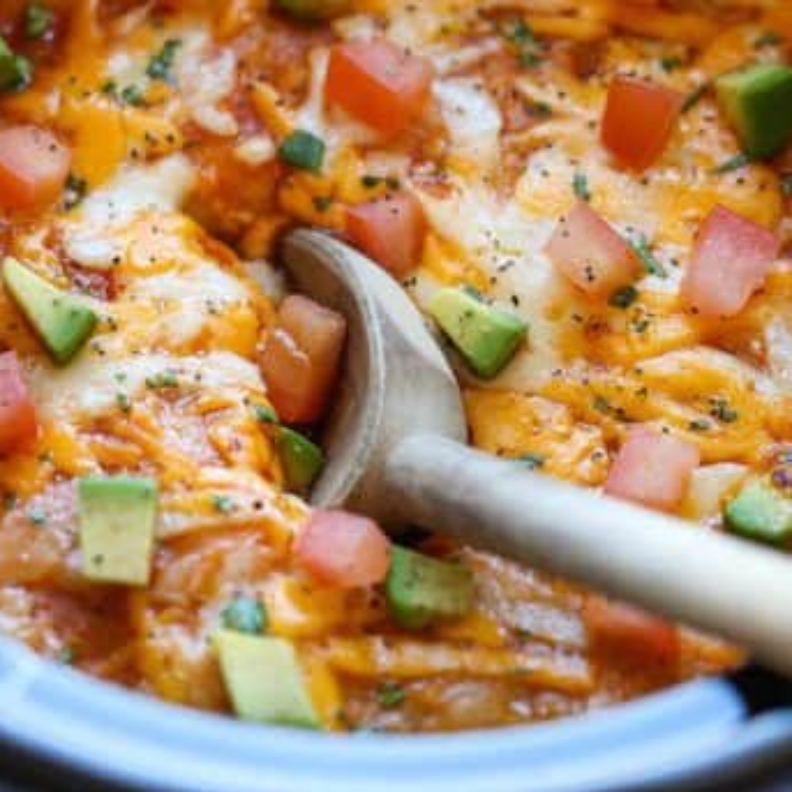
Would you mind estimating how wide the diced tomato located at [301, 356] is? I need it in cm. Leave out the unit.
1.4
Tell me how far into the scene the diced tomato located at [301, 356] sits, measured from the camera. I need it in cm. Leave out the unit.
67.9
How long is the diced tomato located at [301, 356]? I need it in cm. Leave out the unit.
2.1
